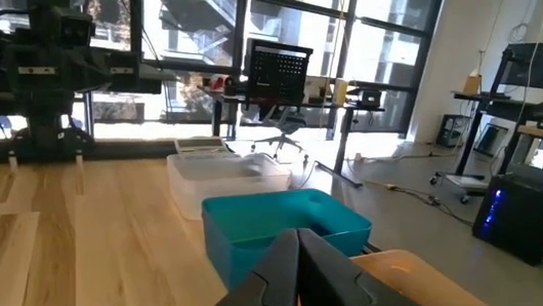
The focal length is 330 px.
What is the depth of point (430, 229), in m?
2.603
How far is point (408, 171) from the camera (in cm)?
406.0
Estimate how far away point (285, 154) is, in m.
3.864
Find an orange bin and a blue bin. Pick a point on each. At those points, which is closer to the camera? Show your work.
Orange bin: at (395, 266), depth ≈ 35.1 cm
Blue bin: at (245, 219), depth ≈ 45.2 cm
Compare the depths: 35.1 < 45.2
Closer: orange bin
